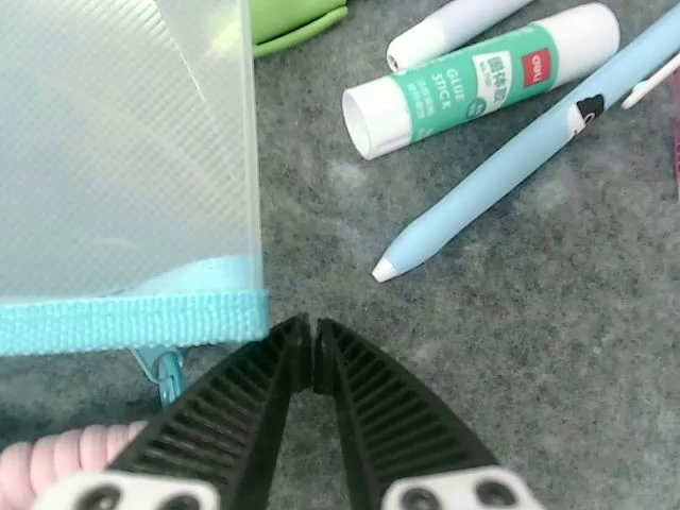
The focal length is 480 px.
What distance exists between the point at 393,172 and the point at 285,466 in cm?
9.1

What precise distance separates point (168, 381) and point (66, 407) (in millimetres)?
27

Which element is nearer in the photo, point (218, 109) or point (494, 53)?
point (218, 109)

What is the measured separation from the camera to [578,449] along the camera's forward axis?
146 mm

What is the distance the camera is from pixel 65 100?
0.115 metres

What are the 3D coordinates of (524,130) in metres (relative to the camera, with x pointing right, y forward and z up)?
(0.054, 0.148, 0.039)

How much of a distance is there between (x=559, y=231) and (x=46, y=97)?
147 mm

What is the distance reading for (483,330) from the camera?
0.145 metres

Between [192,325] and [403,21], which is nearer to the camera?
[192,325]

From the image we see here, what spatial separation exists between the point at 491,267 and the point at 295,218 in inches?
2.41

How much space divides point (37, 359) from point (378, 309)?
0.094 m

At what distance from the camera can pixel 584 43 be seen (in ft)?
0.500

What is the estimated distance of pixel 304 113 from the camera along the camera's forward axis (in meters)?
0.142

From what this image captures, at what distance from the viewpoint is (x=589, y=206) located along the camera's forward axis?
0.153 m

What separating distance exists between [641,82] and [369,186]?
0.098 m

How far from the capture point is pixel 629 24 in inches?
6.33

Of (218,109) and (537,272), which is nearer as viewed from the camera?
(218,109)

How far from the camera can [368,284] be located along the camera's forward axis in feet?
0.463

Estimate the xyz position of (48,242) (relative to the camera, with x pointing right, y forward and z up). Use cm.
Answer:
(-6.4, 10.2, 0.3)

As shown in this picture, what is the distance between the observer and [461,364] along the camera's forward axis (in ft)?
0.470

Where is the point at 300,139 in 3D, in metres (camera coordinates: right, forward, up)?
(-0.015, 0.141, 0.034)
